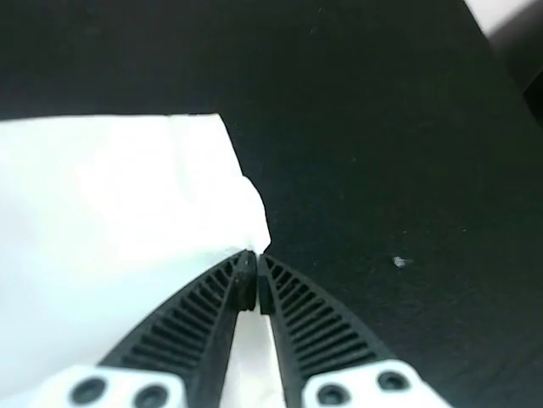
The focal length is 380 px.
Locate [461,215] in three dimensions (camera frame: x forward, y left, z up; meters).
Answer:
(0.243, -0.115, -0.007)

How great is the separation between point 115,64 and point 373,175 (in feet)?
0.54

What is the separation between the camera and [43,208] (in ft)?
0.55

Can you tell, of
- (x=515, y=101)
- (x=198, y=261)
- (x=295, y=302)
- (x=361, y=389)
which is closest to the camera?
(x=361, y=389)

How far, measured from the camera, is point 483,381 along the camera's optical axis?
0.681 ft

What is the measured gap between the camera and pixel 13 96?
7.82 inches

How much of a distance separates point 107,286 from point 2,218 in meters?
0.05

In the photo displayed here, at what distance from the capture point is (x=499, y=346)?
218 millimetres

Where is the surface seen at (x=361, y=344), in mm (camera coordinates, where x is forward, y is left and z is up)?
(90, -19, -33)

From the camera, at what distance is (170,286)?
0.17 meters

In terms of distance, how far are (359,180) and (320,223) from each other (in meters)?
0.04

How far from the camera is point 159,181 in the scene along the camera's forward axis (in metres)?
0.19

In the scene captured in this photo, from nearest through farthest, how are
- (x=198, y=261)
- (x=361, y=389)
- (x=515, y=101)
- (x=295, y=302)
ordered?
1. (x=361, y=389)
2. (x=295, y=302)
3. (x=198, y=261)
4. (x=515, y=101)

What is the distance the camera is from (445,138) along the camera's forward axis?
26.2 cm

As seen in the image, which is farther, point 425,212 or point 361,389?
point 425,212

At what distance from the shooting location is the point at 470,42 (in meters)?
0.30

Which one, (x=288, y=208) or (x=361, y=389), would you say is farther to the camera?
(x=288, y=208)

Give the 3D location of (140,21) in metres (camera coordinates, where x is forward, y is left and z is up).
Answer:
(0.235, 0.086, 0.111)

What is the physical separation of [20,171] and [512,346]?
0.27m

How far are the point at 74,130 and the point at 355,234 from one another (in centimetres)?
16.0

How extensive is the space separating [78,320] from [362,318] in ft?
0.44

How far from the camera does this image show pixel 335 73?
258 mm

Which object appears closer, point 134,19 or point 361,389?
point 361,389
